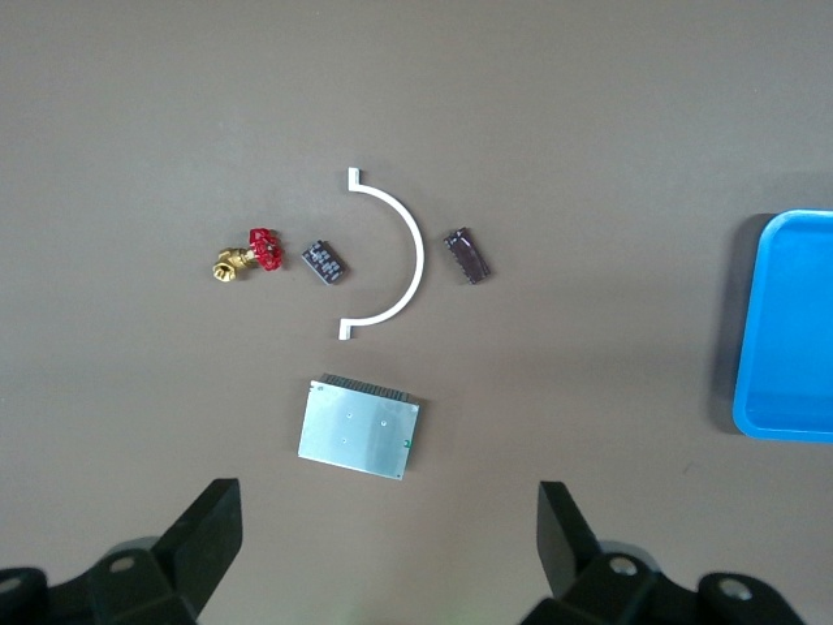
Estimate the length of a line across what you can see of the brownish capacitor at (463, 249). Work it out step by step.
Real size ≈ 6.5 cm
Opposite edges: (453, 231), (481, 280)
Apparent size = √((481 - 453)² + (280 - 231)²) = 56 px
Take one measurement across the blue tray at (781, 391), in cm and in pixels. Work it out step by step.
Real size ≈ 26.2 cm
Opposite edges: (782, 212), (782, 439)
Apparent size = 439 - 212 = 227 px
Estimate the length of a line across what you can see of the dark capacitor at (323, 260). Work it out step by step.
Real size ≈ 5.2 cm
Opposite edges: (310, 245), (340, 279)
Apparent size = √((340 - 310)² + (279 - 245)²) = 45 px
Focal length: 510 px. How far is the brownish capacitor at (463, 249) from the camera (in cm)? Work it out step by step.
Distance = focal length × real size / apparent size = 510 × 6.5 / 56 = 59.2 cm
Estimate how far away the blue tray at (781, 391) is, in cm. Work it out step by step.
Distance = focal length × real size / apparent size = 510 × 26.2 / 227 = 58.9 cm
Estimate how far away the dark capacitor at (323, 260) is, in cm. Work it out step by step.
Distance = focal length × real size / apparent size = 510 × 5.2 / 45 = 58.9 cm
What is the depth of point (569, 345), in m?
0.61
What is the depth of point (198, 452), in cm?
65.3
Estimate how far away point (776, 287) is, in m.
0.58
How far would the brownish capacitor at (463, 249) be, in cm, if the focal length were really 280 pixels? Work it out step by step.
Distance = focal length × real size / apparent size = 280 × 6.5 / 56 = 32.5 cm
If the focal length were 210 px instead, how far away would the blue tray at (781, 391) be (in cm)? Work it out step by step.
Distance = focal length × real size / apparent size = 210 × 26.2 / 227 = 24.2 cm
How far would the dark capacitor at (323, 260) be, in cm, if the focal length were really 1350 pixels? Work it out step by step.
Distance = focal length × real size / apparent size = 1350 × 5.2 / 45 = 156.0 cm
